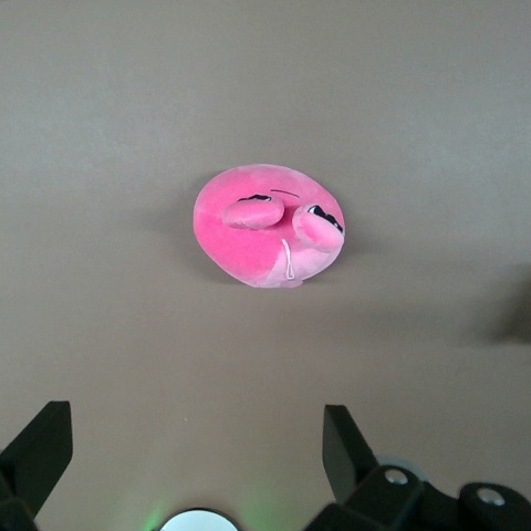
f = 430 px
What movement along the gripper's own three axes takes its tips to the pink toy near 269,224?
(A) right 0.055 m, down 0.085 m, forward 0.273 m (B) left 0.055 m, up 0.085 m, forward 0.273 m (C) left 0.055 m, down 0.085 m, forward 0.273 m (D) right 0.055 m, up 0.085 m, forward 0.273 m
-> (D) right 0.055 m, up 0.085 m, forward 0.273 m
